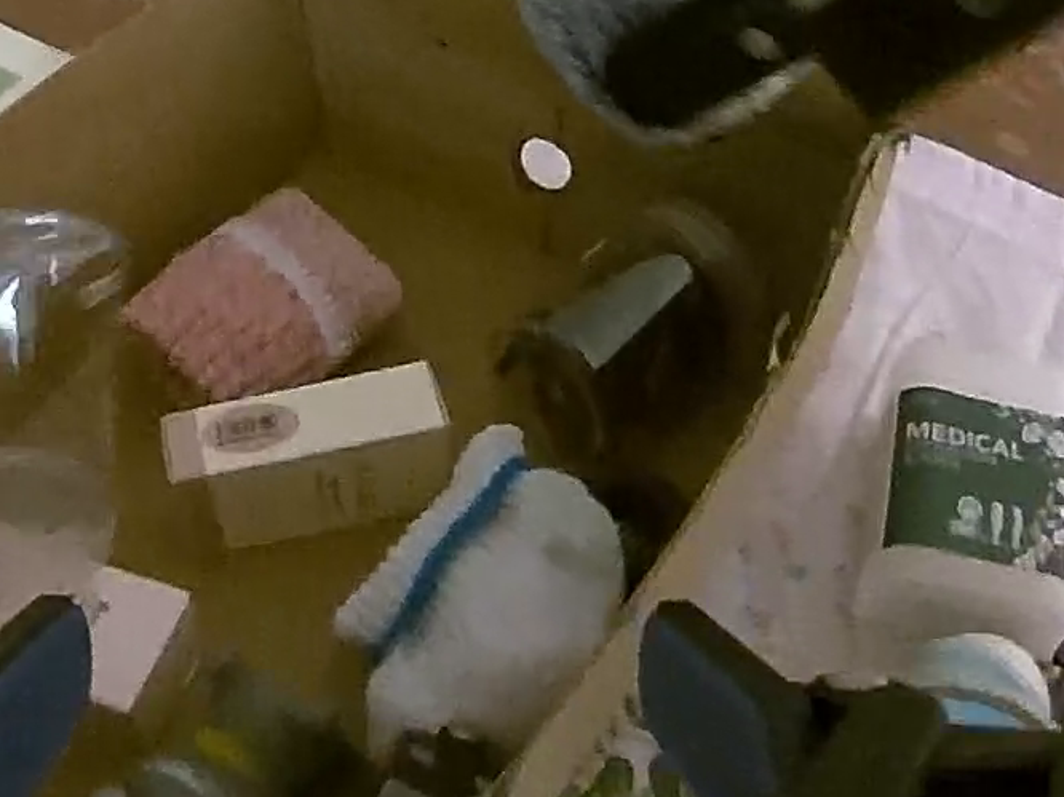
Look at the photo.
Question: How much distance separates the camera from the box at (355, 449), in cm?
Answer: The box at (355, 449) is at a depth of 32.6 centimeters.

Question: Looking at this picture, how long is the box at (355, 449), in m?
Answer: Measured end to end, the box at (355, 449) is approximately 0.074 meters.

